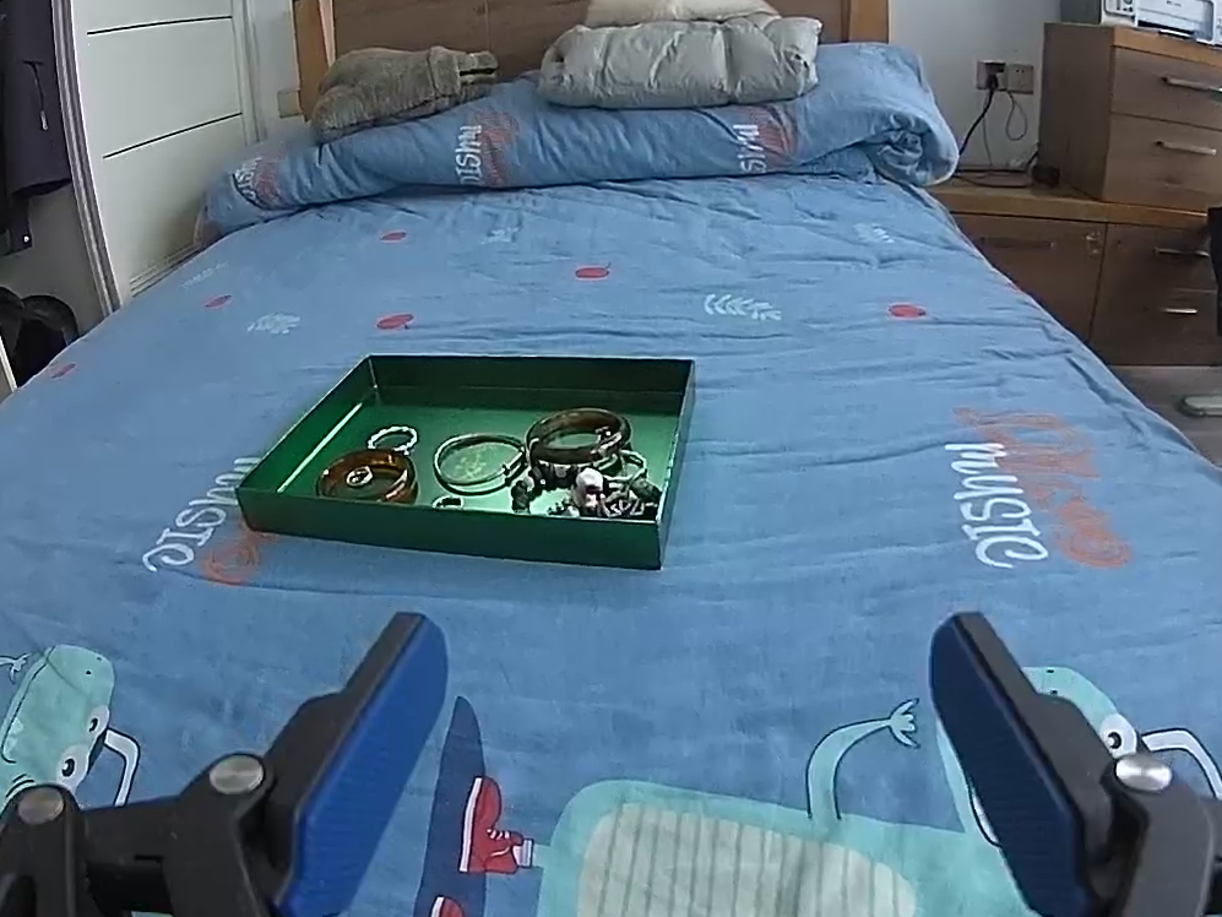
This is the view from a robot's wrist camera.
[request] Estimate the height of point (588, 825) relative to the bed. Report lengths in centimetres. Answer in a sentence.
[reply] Its height is 0.0 cm.
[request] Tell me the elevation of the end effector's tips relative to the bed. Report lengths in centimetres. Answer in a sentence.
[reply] The drop is 19.5 cm.
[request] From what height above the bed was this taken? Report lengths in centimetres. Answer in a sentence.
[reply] The camera is at 29.0 cm.
